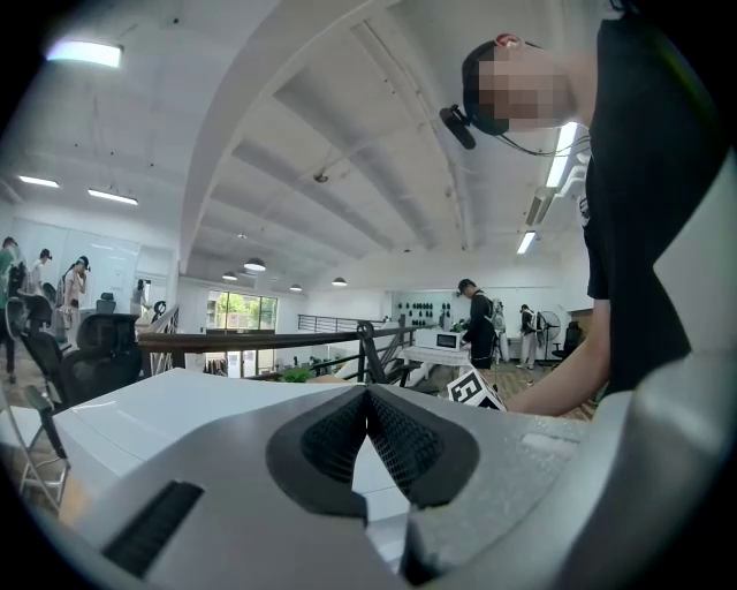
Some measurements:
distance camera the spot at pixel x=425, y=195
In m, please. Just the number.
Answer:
3.066
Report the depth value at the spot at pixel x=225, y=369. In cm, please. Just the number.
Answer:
545.8
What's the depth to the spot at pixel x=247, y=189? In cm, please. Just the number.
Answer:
288.8
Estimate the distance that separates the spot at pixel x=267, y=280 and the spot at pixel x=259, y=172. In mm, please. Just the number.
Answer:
4082
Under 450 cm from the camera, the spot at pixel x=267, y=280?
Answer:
no
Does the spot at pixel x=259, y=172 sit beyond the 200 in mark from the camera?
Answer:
no
